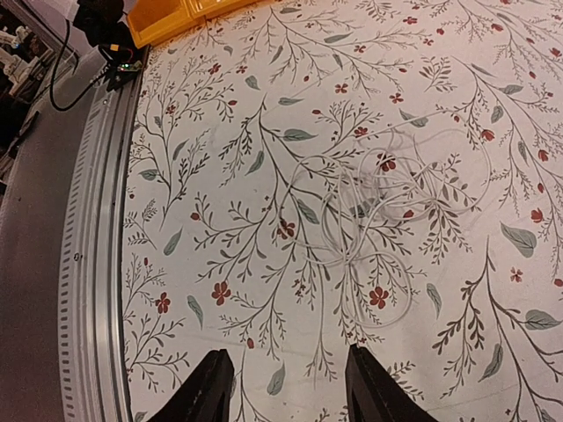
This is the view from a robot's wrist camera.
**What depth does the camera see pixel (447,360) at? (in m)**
0.159 metres.

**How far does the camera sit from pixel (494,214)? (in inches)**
7.1 inches.

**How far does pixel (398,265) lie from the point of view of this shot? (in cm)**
19.5 centimetres.

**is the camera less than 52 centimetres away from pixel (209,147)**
Yes.

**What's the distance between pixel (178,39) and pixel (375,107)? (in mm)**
372 millimetres.

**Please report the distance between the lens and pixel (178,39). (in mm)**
430 millimetres.

